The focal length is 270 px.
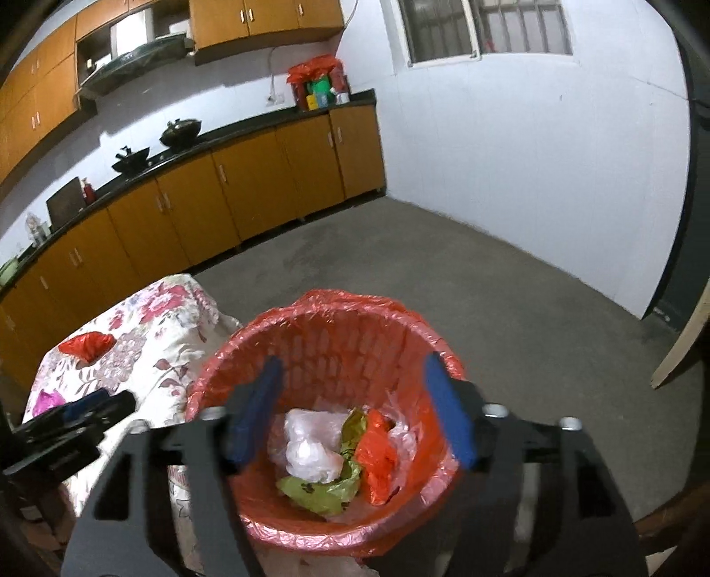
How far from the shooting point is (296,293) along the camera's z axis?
126.3 cm

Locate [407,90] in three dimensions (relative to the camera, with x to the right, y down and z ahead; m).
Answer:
(0.332, -1.234, 1.361)

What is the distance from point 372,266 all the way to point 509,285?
65.1 centimetres

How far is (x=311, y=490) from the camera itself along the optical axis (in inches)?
10.24

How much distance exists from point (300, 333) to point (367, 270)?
0.987 meters

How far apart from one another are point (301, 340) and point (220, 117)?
2.139 m

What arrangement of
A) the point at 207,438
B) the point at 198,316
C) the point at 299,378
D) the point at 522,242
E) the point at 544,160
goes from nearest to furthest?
1. the point at 207,438
2. the point at 299,378
3. the point at 198,316
4. the point at 544,160
5. the point at 522,242

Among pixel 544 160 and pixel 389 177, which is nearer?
pixel 544 160

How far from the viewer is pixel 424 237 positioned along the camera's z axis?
1.476 metres

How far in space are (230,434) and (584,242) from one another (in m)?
1.342

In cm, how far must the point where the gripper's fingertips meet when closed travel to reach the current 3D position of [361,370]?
26.7

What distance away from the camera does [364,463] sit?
0.917 feet

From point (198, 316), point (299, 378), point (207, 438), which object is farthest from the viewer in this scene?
point (198, 316)

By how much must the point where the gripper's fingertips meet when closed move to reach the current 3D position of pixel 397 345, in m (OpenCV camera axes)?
(0.051, 0.032, 0.193)

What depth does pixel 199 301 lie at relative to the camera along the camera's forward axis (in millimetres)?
475

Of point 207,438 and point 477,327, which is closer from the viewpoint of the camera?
point 207,438

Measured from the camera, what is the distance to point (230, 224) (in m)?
1.605

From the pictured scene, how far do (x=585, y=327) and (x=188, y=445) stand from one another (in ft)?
3.830

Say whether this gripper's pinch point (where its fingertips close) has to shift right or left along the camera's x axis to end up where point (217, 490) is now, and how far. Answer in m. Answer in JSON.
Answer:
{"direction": "left", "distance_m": 0.033}

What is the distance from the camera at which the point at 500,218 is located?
4.202ft

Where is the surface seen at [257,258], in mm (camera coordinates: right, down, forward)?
(-603, -183, 1628)

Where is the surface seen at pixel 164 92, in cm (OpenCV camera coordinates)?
(-144.7, -148.8, 128.7)

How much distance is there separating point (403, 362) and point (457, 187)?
142.0 centimetres

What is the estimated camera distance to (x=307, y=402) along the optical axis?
391 millimetres

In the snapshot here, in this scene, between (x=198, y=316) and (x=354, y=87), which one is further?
(x=354, y=87)

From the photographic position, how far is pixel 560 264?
1.039 meters

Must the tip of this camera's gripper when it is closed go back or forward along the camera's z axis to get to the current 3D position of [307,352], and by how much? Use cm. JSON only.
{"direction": "forward", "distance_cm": 23.3}
